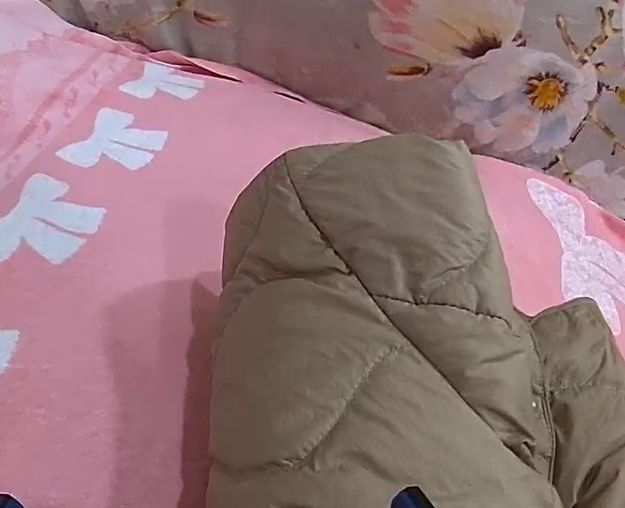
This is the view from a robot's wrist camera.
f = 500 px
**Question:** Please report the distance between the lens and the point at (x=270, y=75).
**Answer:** 666 millimetres.

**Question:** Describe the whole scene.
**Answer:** A padded, khaki-coloured garment with stitched lines lies on pink fabric printed with white shapes. Behind it is a greyish surface with a large floral print. Small dark tips show at the bottom edge of the view.

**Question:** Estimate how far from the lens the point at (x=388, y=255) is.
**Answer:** 204 millimetres.

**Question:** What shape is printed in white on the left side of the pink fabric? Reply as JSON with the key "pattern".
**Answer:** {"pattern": "bows"}

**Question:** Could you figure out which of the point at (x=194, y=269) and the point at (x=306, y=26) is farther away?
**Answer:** The point at (x=306, y=26).

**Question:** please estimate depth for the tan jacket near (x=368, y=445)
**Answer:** 164 millimetres.

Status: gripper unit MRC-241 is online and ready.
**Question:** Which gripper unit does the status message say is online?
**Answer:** The gripper unit that is online is MRC-241.

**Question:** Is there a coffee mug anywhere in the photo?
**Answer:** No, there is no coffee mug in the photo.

